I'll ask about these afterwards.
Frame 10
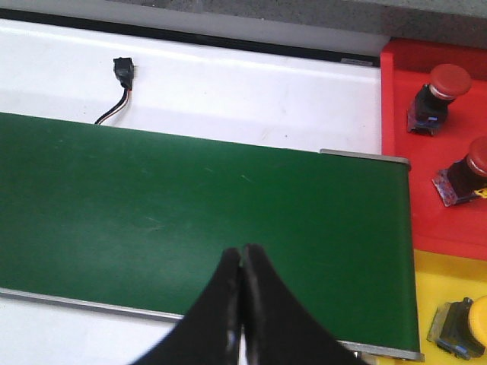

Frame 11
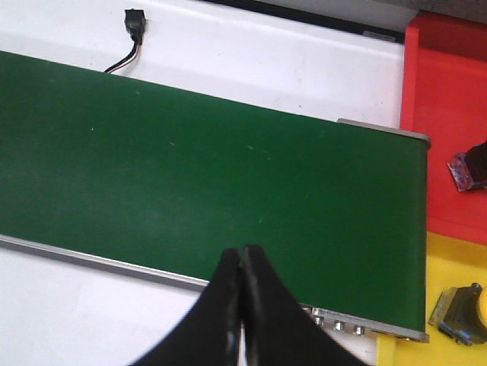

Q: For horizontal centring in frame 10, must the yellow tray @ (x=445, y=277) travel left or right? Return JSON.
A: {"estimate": "left"}
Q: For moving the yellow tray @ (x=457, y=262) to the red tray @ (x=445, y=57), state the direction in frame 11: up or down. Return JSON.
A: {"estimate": "up"}
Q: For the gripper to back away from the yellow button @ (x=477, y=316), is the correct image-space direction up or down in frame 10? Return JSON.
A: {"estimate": "up"}
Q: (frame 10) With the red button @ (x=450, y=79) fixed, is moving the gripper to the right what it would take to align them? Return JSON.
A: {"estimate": true}
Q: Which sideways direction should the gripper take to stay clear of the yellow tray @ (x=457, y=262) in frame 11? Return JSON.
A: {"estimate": "left"}
